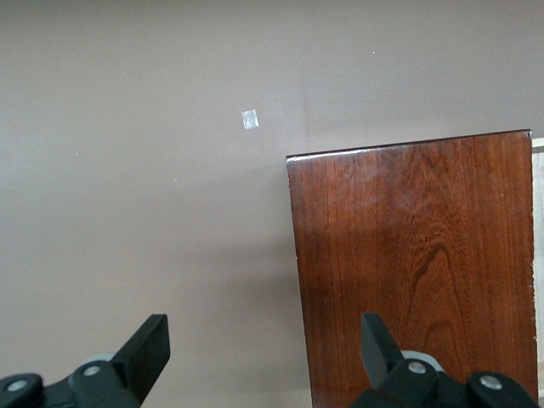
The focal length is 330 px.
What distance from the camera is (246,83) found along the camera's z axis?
1.789ft

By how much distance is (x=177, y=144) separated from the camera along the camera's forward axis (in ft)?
1.853

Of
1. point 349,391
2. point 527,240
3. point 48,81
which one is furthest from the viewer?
point 48,81

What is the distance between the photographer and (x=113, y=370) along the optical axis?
110mm

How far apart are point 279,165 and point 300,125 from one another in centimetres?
7.5

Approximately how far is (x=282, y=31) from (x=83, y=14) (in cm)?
33.5

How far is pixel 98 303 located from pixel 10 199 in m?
0.246

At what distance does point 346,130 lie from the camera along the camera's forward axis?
21.52 inches

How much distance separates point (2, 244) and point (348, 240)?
25.03 inches

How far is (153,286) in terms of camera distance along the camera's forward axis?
23.58 inches

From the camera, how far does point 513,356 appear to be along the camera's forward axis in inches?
14.44

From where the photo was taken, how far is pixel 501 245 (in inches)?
13.86

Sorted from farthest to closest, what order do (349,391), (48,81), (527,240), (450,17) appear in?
(48,81) > (450,17) > (349,391) > (527,240)

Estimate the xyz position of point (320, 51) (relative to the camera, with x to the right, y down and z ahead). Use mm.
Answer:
(75, -254, 533)

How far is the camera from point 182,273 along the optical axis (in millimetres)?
592

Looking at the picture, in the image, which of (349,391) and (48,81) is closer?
(349,391)

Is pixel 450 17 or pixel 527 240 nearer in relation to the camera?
pixel 527 240

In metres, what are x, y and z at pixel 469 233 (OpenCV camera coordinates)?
(0.210, 0.028, 0.352)

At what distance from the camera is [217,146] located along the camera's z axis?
1.841 ft

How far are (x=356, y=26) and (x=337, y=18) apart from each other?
33 millimetres

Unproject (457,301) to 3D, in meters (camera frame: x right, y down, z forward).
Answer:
(0.203, 0.104, 0.362)

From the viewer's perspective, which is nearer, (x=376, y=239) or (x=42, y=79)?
(x=376, y=239)

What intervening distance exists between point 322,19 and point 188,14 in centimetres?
22.0
